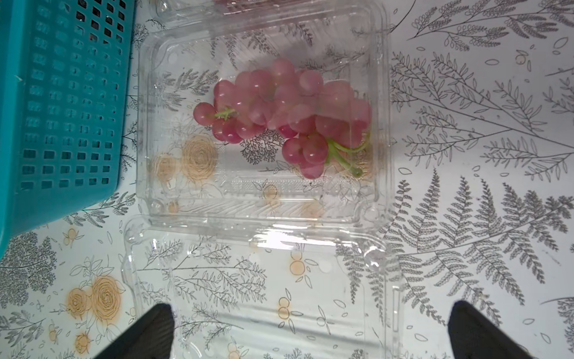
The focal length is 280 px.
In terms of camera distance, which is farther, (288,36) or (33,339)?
(33,339)

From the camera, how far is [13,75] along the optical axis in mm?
190

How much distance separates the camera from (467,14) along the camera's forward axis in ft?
0.602

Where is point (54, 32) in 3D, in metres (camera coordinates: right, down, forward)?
(-0.170, -0.101, 0.213)

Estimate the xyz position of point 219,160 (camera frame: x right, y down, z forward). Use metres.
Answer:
(-0.060, -0.017, 0.261)

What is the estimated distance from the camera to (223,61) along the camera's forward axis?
0.845 feet

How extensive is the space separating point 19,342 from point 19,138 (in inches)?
11.49

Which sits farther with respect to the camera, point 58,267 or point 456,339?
point 58,267

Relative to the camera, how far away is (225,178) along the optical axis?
0.259 metres

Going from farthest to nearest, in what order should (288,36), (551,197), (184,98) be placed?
(184,98)
(288,36)
(551,197)

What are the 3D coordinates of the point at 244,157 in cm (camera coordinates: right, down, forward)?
(-3.6, -1.9, 25.1)

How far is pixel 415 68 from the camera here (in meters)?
0.197

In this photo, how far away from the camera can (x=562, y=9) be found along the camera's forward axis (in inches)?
6.43

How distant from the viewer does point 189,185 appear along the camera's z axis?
273mm

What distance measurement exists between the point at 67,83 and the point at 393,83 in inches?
9.98

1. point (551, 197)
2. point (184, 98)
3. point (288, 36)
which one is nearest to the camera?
point (551, 197)

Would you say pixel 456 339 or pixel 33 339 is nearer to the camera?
pixel 456 339

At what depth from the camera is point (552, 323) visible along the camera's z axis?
0.173m

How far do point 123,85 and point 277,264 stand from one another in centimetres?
22.1

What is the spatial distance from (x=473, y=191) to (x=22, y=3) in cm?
31.8

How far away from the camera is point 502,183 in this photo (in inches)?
7.08

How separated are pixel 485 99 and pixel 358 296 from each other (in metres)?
0.160

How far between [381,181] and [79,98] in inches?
9.99
